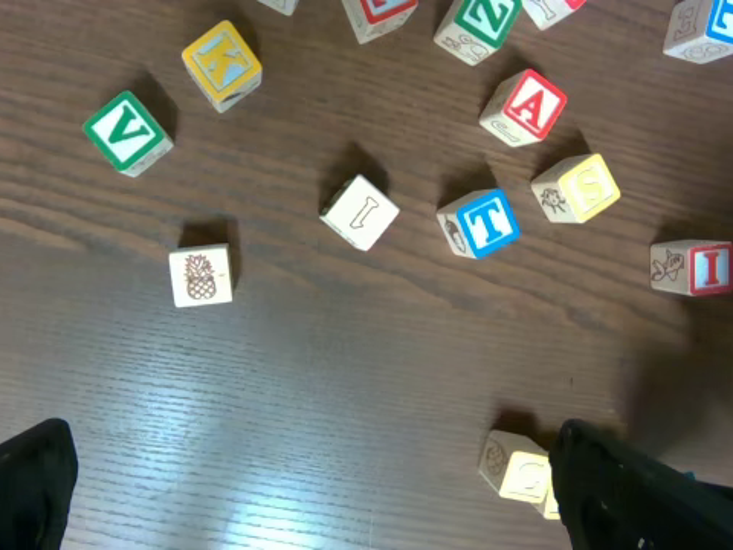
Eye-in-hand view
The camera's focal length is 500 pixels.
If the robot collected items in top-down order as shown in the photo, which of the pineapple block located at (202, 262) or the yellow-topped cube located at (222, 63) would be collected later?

The pineapple block.

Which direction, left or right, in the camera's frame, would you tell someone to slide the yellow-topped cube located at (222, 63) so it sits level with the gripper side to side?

Right.

